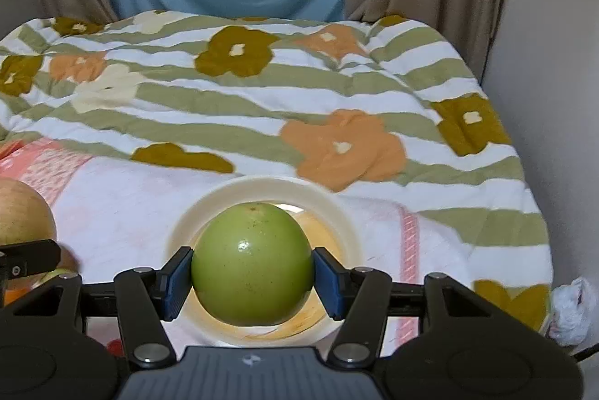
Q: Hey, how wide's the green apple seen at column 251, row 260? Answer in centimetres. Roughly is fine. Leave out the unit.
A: 5
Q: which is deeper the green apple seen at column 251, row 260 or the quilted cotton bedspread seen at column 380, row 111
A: quilted cotton bedspread
